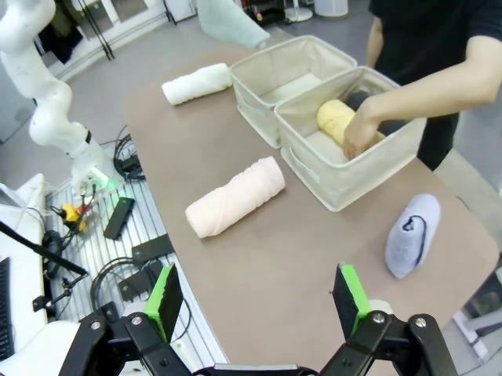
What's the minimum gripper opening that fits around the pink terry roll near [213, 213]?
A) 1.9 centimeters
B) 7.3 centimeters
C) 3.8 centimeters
B) 7.3 centimeters
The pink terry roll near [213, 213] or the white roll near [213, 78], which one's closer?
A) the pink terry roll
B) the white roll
A) the pink terry roll
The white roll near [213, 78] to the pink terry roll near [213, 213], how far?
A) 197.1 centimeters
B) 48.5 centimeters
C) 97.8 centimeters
B) 48.5 centimeters
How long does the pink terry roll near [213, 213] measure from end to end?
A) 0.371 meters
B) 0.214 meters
B) 0.214 meters
